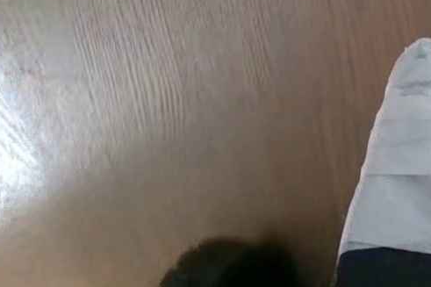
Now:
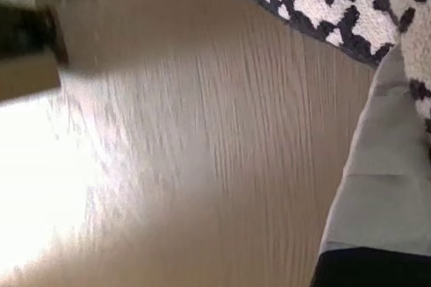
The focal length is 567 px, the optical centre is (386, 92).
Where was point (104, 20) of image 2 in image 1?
out of view
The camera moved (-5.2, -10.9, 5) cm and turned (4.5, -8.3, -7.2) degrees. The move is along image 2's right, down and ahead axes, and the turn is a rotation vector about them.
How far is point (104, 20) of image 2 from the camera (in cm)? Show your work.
Same point in image 1: out of view, so can't triangulate
Estimated depth ~ 57.2 cm
